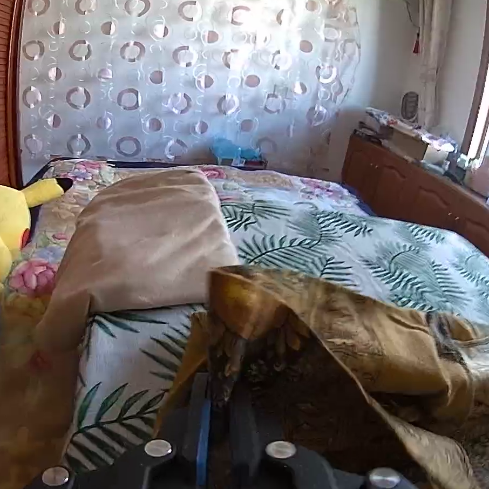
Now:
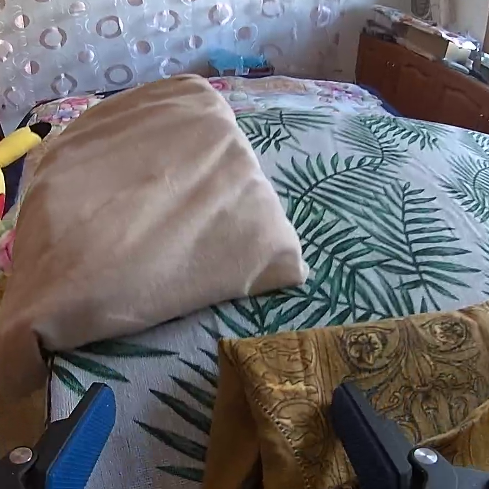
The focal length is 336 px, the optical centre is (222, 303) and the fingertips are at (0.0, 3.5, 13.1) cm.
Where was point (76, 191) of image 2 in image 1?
[117, 231]
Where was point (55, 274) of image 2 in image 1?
[104, 270]
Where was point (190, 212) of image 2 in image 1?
[184, 253]
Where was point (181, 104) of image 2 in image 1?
[186, 191]
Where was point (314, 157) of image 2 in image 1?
[269, 236]
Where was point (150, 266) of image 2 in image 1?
[160, 276]
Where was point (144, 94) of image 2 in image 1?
[163, 178]
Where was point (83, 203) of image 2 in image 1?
[122, 238]
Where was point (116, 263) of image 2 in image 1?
[142, 270]
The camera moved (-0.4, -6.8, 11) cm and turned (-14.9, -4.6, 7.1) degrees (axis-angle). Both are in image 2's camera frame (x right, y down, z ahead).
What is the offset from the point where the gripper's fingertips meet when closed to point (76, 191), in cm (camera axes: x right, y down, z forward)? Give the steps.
Match in image 1: (117, 231)
Lens distortion: too large to triangulate
Depth by eye ~ 17.3 cm
Right of the camera ~ -8.4 cm
Down from the camera ~ -6.5 cm
From the fingertips = (right, down, depth) - fingertips = (-8.4, -6.5, 17.3) - (0.0, 3.5, 13.1) = (-8.4, -10.0, 4.2) cm
Between the fingers? no
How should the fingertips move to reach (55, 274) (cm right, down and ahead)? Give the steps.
Match in image 1: (104, 270)
Lens distortion: large, but it has little effect on this depth
Without the rotation = (104, 270) rotated by (14.9, 4.6, -7.1) degrees = (119, 194)
Disparity in y = 194 - 274 = -80 px
Pixels from centre = 194 - 303 = -109 px
Depth = (focal length * move down - pixels from centre * move ahead) / disparity = (336 * (-6.8) - (-109) * 11) / (-80) = (-2284.8 - (-1199)) / (-80) = -1085.8 / (-80) = 13.6 cm
Right of the camera ~ -7.5 cm
Down from the camera ~ -1.3 cm
From the fingertips = (right, down, depth) - fingertips = (-7.5, -1.3, 13.6) - (0.0, 3.5, 13.1) = (-7.5, -4.8, 0.5) cm
Between the fingers? no
